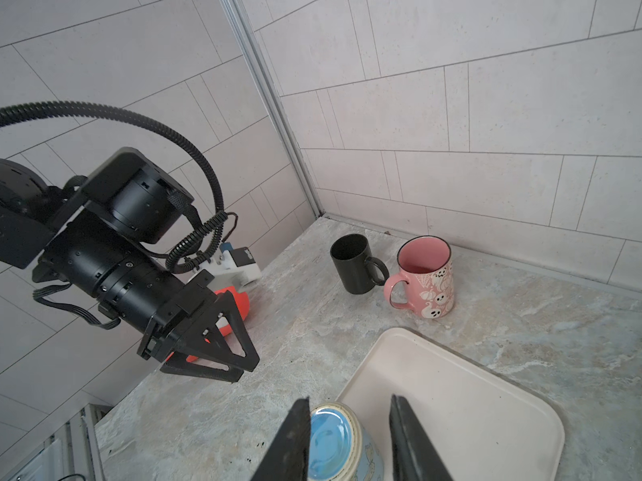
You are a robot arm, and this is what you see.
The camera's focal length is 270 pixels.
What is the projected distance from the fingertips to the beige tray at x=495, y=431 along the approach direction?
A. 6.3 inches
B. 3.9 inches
A. 6.3 inches
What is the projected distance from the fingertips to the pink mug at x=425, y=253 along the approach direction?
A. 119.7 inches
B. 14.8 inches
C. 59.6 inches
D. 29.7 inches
B. 14.8 inches
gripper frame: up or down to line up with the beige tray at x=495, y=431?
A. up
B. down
B. down
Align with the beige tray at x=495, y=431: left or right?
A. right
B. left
A. right
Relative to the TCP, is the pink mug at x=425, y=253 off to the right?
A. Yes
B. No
A. Yes
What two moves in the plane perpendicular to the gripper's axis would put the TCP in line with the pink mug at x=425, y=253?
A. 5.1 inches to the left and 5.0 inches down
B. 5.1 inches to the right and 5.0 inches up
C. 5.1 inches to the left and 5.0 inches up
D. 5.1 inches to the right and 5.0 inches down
D. 5.1 inches to the right and 5.0 inches down
